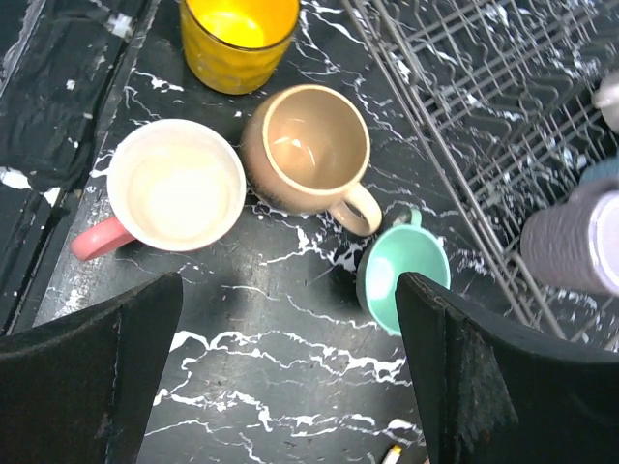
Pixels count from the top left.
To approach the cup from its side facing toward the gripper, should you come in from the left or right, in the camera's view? right
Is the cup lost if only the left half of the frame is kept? no
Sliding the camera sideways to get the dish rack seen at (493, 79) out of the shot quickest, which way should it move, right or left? left
